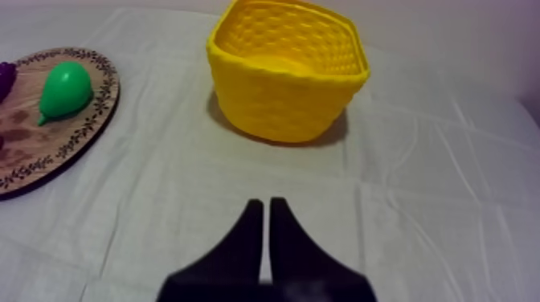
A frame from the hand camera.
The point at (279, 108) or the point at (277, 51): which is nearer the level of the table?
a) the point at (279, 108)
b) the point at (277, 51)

b

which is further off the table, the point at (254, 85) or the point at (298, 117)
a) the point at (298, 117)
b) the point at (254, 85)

b

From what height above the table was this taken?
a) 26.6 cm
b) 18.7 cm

a

